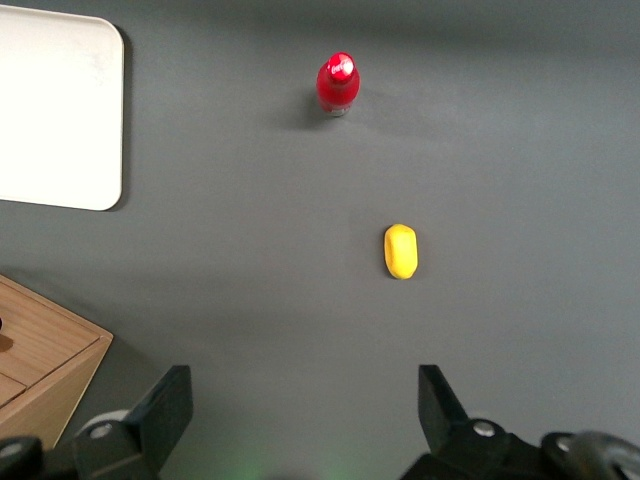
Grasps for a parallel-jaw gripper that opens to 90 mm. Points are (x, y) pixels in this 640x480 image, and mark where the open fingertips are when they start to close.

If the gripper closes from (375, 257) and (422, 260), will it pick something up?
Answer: Yes

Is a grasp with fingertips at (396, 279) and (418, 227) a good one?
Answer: Yes

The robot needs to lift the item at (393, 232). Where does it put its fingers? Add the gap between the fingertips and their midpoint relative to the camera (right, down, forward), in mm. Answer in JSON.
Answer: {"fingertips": [[377, 250], [419, 249]], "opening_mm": 64, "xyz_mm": [112, 14, 583]}

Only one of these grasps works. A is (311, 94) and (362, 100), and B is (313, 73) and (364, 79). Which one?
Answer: B

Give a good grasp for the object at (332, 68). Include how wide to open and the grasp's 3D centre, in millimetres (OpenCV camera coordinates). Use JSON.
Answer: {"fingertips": [[316, 46], [361, 105]], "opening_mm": 74, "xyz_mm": [15, -172, 402]}

